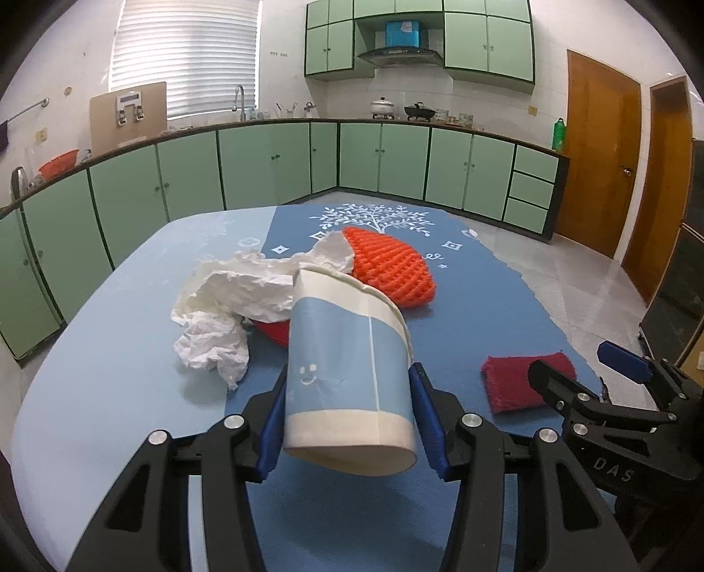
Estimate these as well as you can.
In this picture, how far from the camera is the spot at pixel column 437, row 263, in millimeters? 323
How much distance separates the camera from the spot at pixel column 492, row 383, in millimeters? 162
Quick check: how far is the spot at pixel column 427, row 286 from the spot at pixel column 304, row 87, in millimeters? 3113
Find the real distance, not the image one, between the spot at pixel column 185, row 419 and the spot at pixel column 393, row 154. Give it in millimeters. 2476
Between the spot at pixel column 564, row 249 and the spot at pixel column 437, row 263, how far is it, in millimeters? 2231
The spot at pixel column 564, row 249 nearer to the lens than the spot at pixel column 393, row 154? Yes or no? yes
